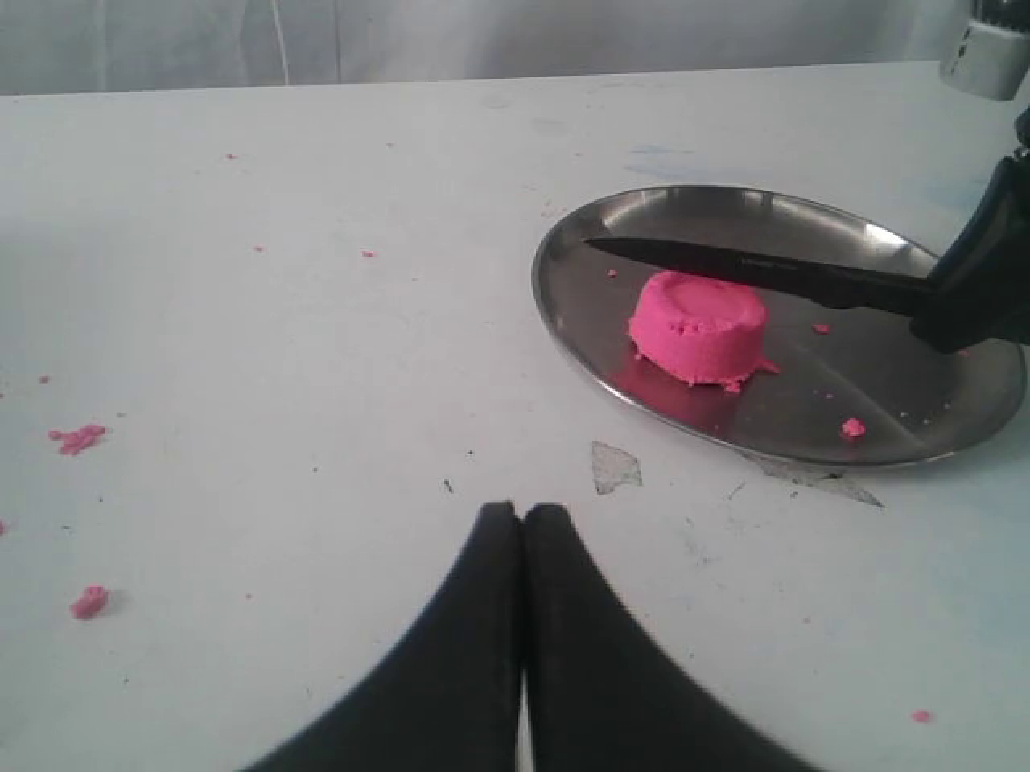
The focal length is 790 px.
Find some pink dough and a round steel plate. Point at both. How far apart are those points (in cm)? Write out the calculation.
Pink dough: pixel (700, 327), depth: about 37.8 cm
Round steel plate: pixel (934, 404), depth: about 38.5 cm
Offset across the image: about 11.9 cm
Depth offset = 38.5 - 37.8 = 0.7 cm
Total distance = sqrt(offset across the image^2 + depth offset^2) = sqrt(11.9^2 + 0.7^2) = 11.9 cm
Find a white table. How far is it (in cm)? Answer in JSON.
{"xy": [322, 435], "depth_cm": 34.9}
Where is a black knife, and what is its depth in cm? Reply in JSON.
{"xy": [725, 262], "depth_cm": 37.8}
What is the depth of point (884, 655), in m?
0.285
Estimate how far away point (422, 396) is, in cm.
37.2
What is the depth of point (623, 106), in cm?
69.5
